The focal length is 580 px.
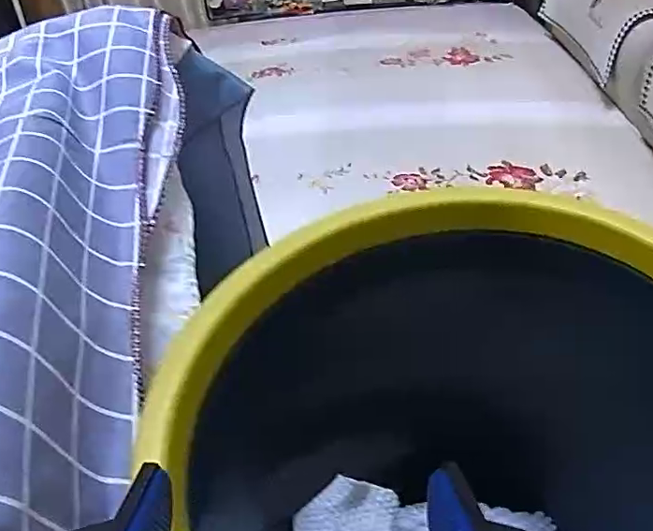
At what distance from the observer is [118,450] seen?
0.182 metres

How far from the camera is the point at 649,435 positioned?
224mm

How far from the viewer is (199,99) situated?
0.428 meters

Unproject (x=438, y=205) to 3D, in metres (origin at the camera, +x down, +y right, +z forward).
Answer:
(-0.026, 0.047, 0.240)

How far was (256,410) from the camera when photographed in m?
0.228

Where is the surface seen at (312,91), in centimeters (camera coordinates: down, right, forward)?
(-47.9, -3.4, 153.1)

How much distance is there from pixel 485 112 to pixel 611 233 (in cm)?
120.5

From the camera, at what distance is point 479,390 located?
283 mm

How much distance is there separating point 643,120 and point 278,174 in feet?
2.712

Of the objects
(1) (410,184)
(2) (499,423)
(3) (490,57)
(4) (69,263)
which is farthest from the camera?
(3) (490,57)

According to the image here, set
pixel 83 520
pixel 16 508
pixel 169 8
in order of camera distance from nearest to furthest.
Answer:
pixel 16 508
pixel 83 520
pixel 169 8

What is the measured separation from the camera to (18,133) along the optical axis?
25.4 cm

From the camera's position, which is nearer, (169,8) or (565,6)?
(565,6)

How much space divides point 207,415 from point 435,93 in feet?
4.570

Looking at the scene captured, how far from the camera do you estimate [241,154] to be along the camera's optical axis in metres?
0.503

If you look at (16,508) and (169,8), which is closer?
(16,508)

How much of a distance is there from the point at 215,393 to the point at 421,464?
0.530ft

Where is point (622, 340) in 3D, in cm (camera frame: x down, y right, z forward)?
(3.0, 13.2, 23.0)

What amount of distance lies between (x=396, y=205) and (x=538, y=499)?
203 millimetres

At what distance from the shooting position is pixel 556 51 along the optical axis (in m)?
1.644

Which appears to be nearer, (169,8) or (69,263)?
(69,263)

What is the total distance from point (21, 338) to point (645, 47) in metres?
1.343

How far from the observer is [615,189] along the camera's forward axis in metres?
1.044
